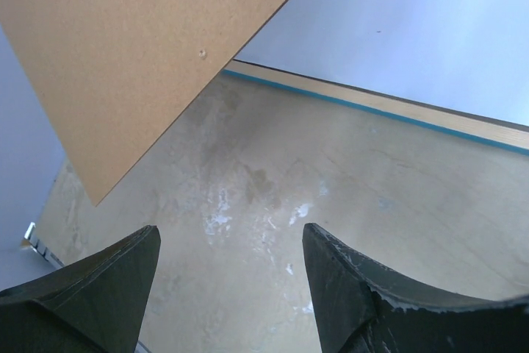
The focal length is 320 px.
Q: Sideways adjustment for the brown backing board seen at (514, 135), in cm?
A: 26.0 cm to the right.
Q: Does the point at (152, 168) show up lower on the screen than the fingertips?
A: No.
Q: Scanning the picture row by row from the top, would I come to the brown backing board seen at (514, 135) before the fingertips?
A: Yes.
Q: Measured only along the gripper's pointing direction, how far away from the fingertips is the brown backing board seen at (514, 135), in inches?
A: 5.8 in.
